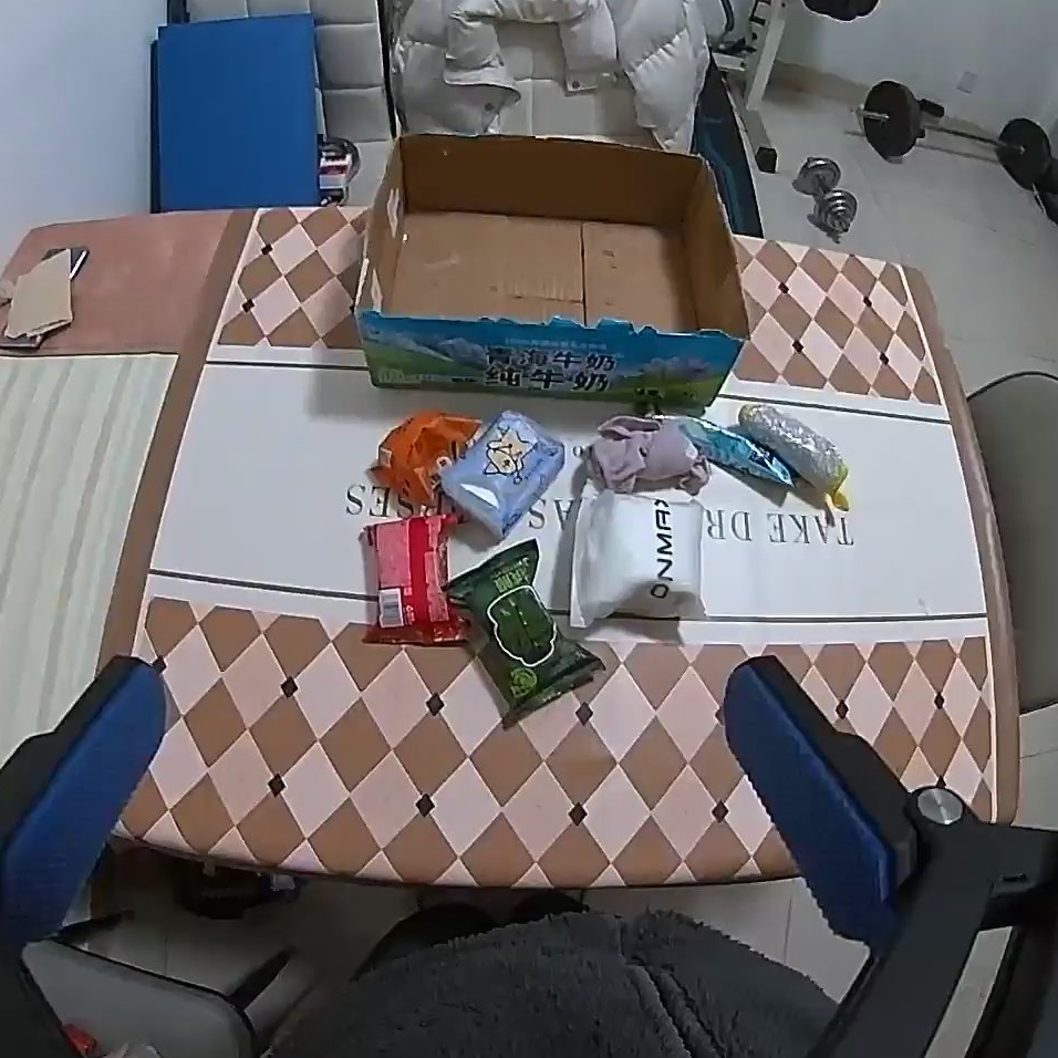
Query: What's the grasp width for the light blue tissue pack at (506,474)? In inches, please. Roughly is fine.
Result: 3 in
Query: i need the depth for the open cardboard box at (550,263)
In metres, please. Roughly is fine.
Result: 0.70 m
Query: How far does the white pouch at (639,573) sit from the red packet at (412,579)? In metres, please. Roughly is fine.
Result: 0.18 m
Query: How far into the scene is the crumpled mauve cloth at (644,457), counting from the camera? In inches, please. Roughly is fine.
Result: 22 in
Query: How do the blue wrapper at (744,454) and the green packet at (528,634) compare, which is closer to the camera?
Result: the green packet
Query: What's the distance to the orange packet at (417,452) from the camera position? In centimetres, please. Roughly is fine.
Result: 57 cm
